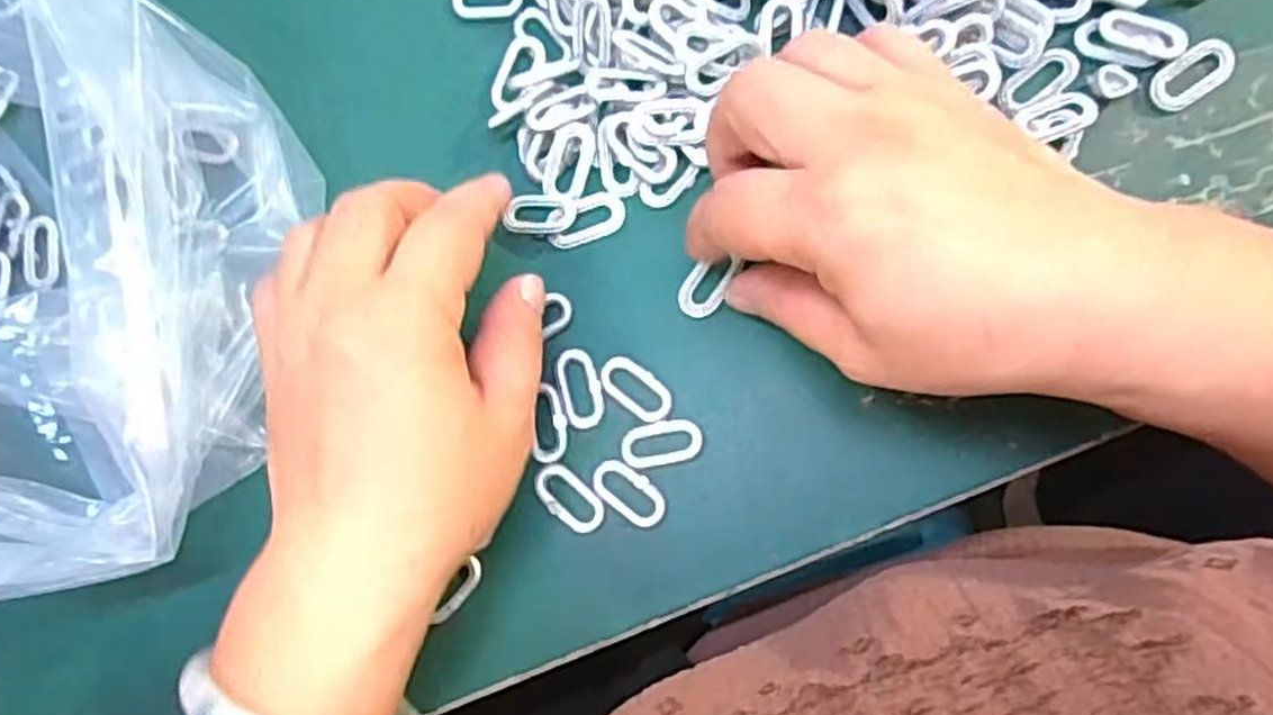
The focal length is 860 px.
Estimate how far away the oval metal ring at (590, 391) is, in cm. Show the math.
Endpoints: (569, 349), (590, 429)
Actual span ≈ 2.8 cm
Span in the image = √((590 - 569)² + (429 - 349)²) = 83 px
Depth = focal length · actual span / span in the image = 860 · 2.8 / 83 = 29.0 cm
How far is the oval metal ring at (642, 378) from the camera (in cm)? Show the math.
Endpoints: (605, 362), (667, 416)
Actual span ≈ 2.7 cm
Span in the image = √((667 - 605)² + (416 - 362)²) = 82 px
Depth = focal length · actual span / span in the image = 860 · 2.7 / 82 = 28.3 cm
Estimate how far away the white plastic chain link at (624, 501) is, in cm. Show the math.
Endpoints: (596, 468), (662, 519)
Actual span ≈ 2.7 cm
Span in the image = √((662 - 596)² + (519 - 468)²) = 83 px
Depth = focal length · actual span / span in the image = 860 · 2.7 / 83 = 28.0 cm
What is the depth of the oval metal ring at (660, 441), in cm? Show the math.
Endpoints: (620, 452), (703, 435)
Actual span ≈ 2.8 cm
Span in the image = √((703 - 620)² + (452 - 435)²) = 85 px
Depth = focal length · actual span / span in the image = 860 · 2.8 / 85 = 28.3 cm
